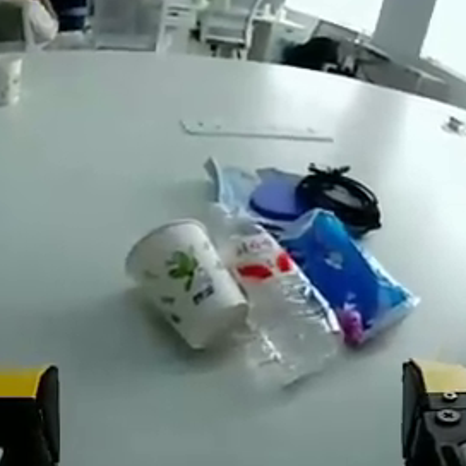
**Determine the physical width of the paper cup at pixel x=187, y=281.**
Something like 6.0 centimetres.

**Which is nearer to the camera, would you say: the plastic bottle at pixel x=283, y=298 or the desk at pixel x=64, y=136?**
Should be the plastic bottle.

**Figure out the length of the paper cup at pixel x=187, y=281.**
around 9.5 centimetres

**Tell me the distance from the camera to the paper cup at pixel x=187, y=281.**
24.9 centimetres.

